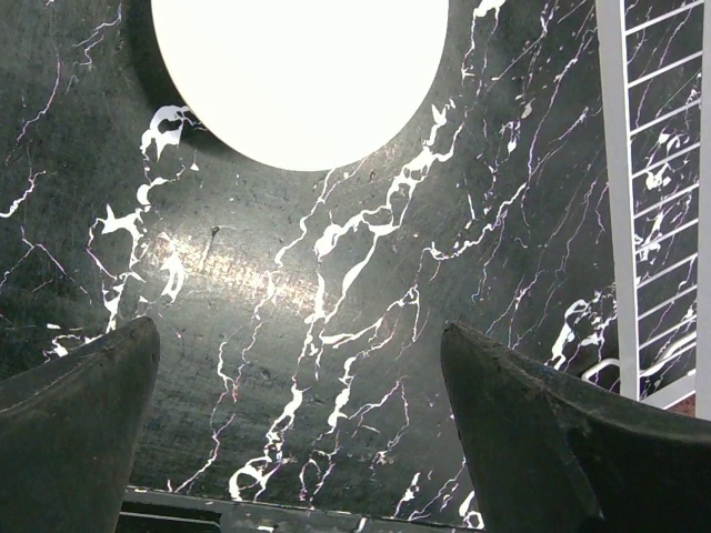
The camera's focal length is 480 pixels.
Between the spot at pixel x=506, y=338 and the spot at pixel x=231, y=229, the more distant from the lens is the spot at pixel x=506, y=338.
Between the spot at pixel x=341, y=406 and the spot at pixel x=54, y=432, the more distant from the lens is the spot at pixel x=341, y=406.
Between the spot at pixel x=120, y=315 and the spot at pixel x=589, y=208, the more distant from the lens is the spot at pixel x=589, y=208.
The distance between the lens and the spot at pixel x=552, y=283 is 36.4 cm.
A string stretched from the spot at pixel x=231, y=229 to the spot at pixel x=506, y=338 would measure 21.9 cm.
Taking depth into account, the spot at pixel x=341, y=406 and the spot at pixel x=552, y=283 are 17.7 cm apart.
